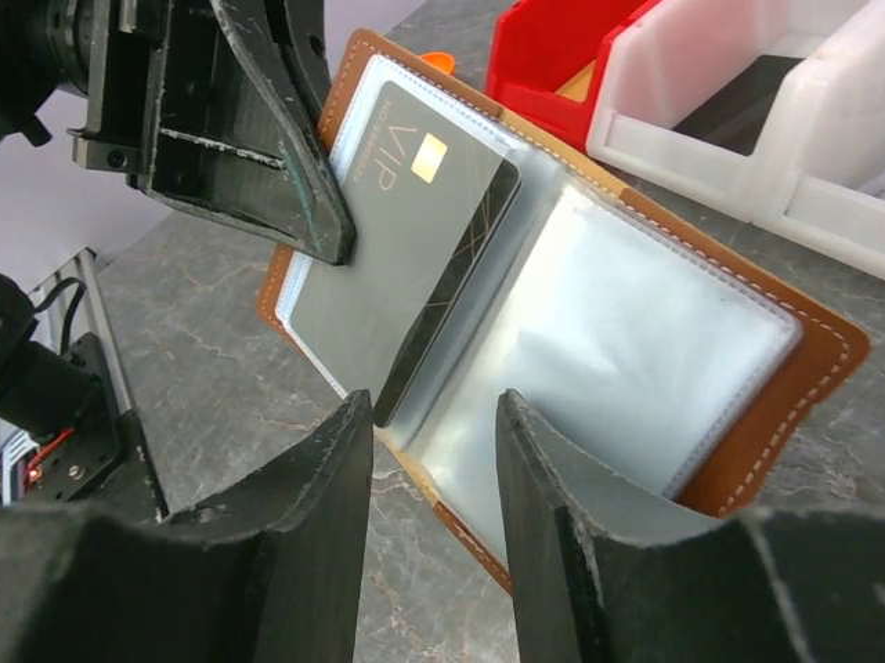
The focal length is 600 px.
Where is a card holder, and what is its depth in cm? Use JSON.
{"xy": [674, 355], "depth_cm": 13.3}
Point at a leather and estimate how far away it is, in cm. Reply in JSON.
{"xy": [828, 352], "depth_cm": 12.1}
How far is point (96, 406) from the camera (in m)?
0.483
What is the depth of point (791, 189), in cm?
27.2
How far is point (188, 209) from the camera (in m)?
0.196
